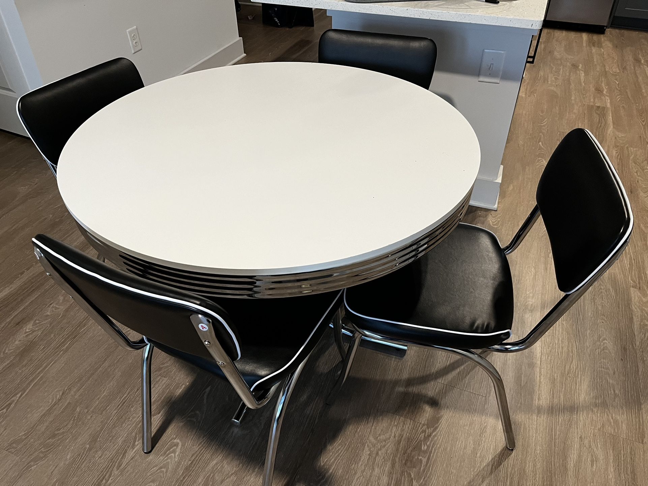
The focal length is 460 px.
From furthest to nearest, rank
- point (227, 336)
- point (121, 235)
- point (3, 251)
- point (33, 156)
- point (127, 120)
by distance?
point (33, 156) > point (3, 251) > point (127, 120) > point (121, 235) > point (227, 336)

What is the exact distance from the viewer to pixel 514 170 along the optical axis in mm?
2365

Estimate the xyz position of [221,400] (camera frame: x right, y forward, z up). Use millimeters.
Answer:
(-313, 1411, -478)

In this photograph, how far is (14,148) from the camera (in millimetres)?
2605

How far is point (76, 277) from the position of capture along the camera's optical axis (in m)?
0.76

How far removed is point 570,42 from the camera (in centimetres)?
379

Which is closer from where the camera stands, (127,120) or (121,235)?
(121,235)

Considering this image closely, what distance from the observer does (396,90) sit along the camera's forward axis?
1363 millimetres

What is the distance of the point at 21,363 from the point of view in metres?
1.52

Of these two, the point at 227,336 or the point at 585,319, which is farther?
the point at 585,319

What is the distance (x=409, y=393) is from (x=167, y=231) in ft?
2.99

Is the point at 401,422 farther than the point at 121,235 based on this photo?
Yes

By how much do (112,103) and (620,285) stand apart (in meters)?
1.84

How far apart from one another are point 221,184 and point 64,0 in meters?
1.92

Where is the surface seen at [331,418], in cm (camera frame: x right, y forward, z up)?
(2, 136, -51)

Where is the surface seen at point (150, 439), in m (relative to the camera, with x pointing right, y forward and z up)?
(-0.48, 1.28, -0.54)

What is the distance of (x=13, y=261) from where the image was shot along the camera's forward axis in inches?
74.4

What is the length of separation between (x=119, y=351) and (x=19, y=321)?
42 cm

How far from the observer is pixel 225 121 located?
1230 millimetres

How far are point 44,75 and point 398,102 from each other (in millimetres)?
1897

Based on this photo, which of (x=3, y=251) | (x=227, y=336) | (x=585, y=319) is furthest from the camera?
(x=3, y=251)

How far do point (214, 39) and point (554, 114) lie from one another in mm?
2362

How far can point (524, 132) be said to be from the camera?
2.64 m
